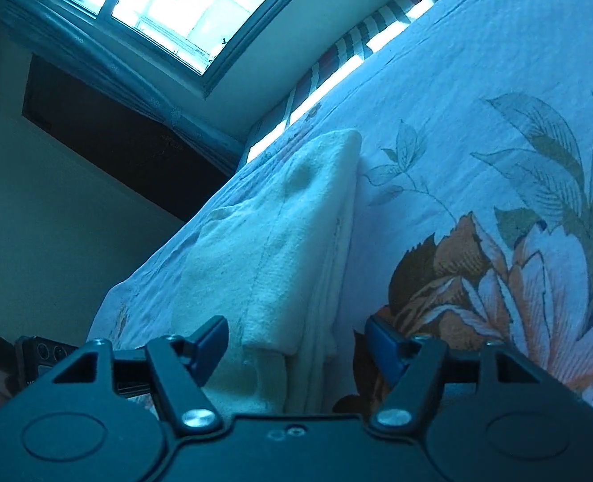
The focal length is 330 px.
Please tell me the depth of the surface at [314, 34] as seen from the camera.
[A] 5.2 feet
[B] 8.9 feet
A
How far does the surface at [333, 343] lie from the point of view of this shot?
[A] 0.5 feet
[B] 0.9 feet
A
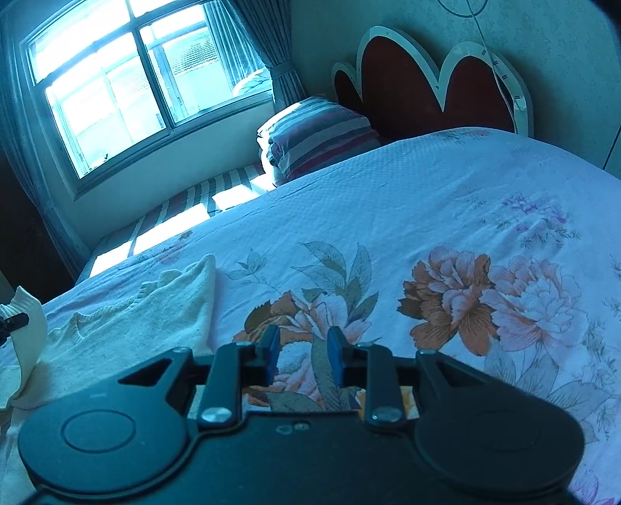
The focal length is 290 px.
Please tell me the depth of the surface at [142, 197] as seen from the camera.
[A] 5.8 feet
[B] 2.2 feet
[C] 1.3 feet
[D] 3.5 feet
A
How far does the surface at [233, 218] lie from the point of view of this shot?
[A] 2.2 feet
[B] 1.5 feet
B
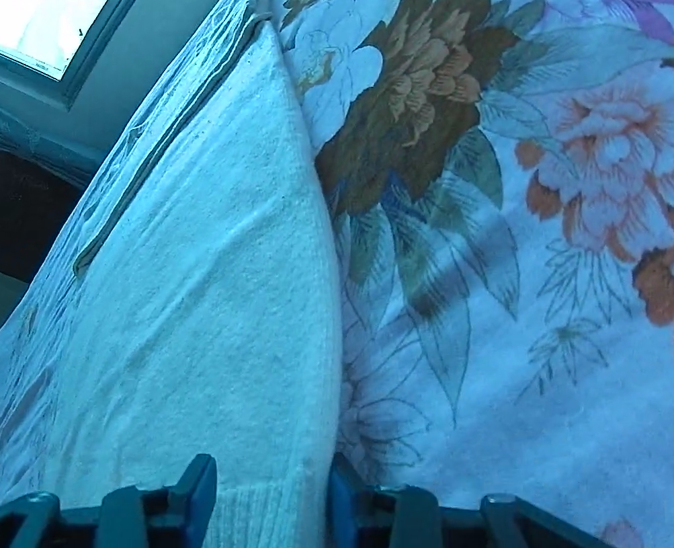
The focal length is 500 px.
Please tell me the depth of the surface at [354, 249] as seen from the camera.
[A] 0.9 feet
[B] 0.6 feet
B
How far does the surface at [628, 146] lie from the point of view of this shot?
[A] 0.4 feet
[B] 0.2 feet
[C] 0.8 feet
A
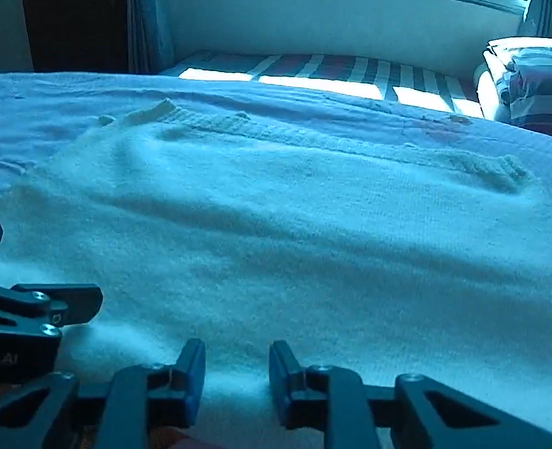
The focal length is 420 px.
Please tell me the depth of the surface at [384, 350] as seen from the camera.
0.6 feet
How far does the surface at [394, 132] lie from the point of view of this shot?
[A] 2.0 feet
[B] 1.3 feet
B
